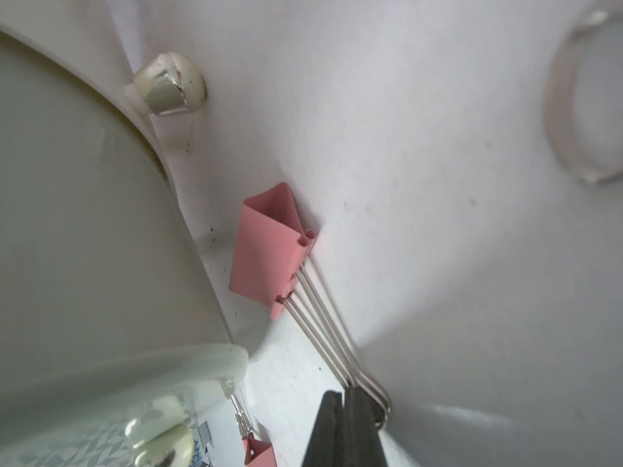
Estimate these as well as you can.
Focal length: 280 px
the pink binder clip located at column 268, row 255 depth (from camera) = 10 centimeters.
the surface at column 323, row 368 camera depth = 11 centimeters.
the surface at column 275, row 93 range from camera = 9 centimeters.
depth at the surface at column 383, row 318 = 8 centimeters.
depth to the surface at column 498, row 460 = 6 centimeters.
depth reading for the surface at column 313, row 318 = 10 centimeters.
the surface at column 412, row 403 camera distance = 8 centimeters.
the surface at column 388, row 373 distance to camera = 8 centimeters.
